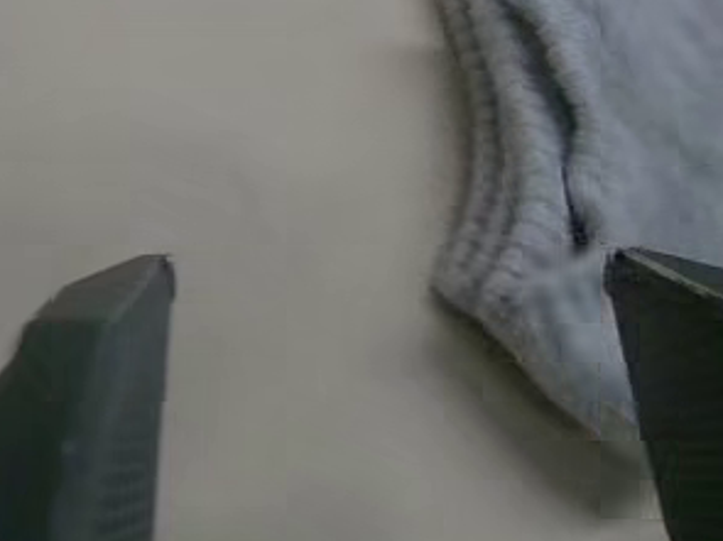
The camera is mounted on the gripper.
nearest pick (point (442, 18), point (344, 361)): Point (344, 361).
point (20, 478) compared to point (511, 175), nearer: Point (20, 478).
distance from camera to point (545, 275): 14.6 centimetres.
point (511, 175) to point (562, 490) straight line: 4.9 centimetres.
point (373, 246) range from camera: 14.4 centimetres.
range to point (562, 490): 14.6 centimetres.
